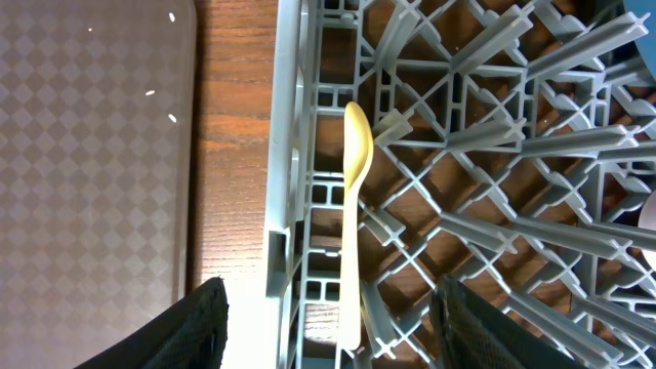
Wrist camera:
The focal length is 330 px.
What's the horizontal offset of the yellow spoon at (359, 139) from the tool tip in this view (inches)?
0.6 inches to the right
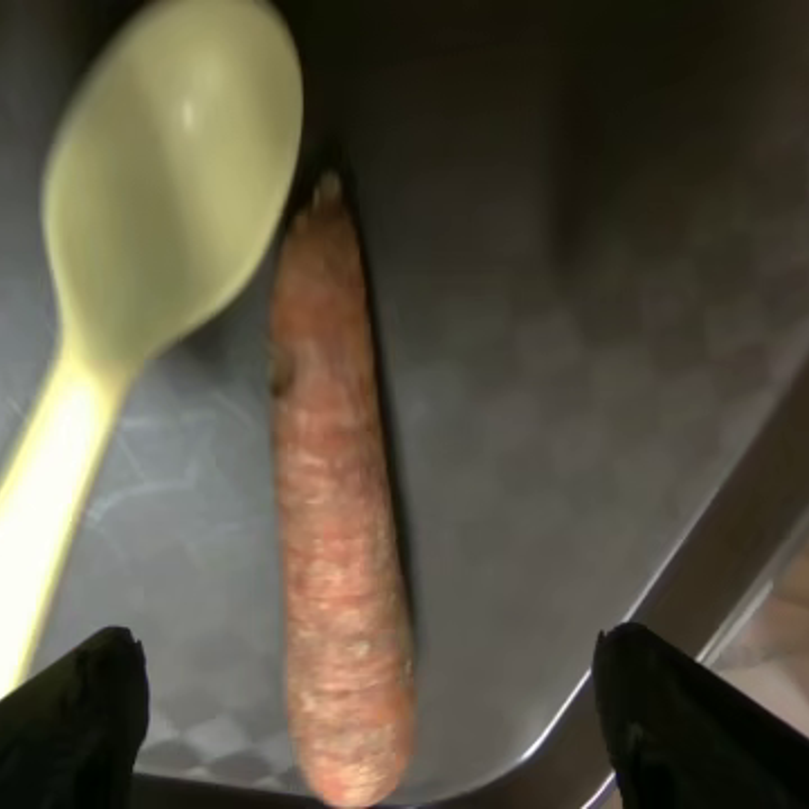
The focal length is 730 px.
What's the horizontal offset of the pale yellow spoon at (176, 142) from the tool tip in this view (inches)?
1.0 inches to the left
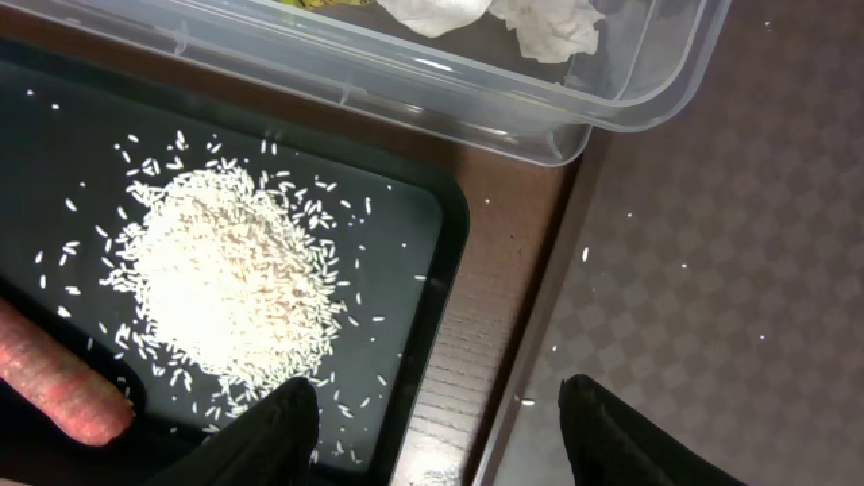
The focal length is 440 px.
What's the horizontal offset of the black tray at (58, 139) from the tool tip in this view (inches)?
7.5 inches to the left
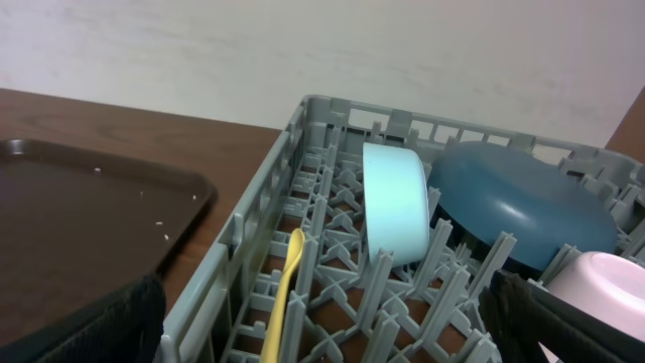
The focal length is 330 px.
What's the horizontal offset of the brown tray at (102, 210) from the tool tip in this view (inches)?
9.4 inches to the left
